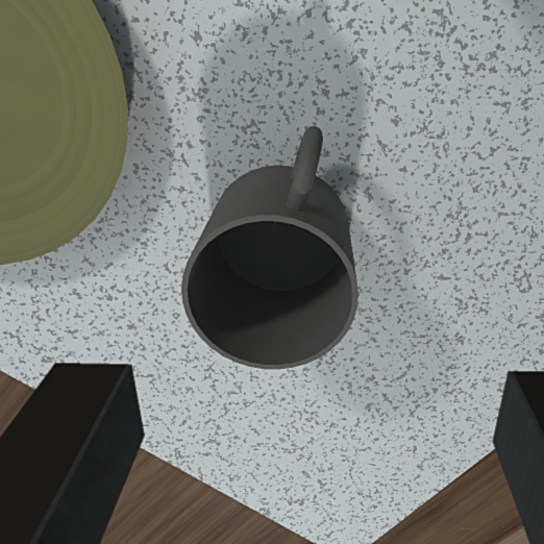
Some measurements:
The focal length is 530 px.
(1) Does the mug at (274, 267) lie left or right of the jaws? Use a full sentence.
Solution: With respect to the fingers, the mug at (274, 267) is located on the left.
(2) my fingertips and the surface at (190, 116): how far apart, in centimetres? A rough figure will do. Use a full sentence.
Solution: From the fingertips, the distance to the surface at (190, 116) comes to 26 cm.
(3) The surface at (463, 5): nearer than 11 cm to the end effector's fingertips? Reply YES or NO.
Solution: NO
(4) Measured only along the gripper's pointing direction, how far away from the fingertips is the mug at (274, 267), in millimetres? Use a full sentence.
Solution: Ignoring sideways offset, the mug at (274, 267) is ahead of the fingertips along the gripper's axis by 242 mm.
